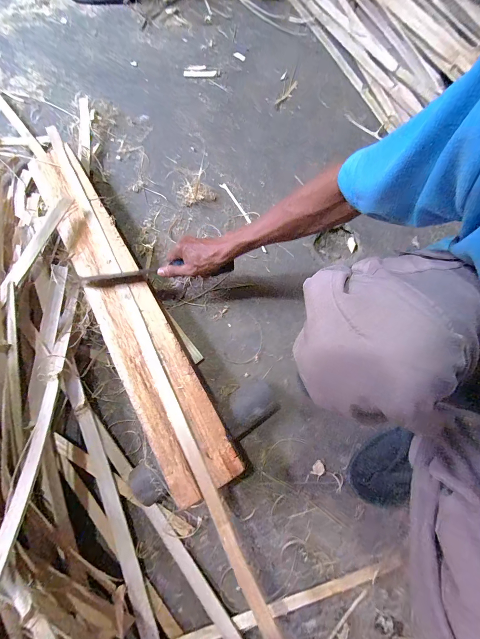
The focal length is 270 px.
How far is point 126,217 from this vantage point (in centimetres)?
66.9

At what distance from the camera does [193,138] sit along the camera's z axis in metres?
0.756

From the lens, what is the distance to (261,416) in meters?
0.491

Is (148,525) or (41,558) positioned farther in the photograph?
(148,525)

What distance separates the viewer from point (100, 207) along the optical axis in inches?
23.39

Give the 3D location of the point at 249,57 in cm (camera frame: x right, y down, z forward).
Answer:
(3.1, -82.5, 85.5)

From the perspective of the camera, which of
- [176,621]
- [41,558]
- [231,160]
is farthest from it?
[231,160]

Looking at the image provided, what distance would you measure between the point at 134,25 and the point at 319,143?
71.6cm

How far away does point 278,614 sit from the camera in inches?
17.59

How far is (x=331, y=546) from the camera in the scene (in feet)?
1.611

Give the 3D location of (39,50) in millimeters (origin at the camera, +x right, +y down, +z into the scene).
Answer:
(-606, -813, 821)

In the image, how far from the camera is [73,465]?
1.630ft

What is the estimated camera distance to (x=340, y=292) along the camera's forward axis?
198mm

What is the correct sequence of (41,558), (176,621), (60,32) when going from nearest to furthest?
(41,558) < (176,621) < (60,32)

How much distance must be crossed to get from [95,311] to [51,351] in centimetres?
10.1

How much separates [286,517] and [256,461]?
0.110m

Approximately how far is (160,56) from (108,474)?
1.156m

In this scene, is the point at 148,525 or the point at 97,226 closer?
the point at 148,525

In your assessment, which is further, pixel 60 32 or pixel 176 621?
pixel 60 32

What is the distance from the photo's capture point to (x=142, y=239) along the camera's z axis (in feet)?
2.146

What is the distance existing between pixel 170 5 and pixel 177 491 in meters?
1.399

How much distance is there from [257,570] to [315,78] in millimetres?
1235

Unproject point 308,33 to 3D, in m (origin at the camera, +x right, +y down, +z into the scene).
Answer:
(0.219, -0.920, 0.875)
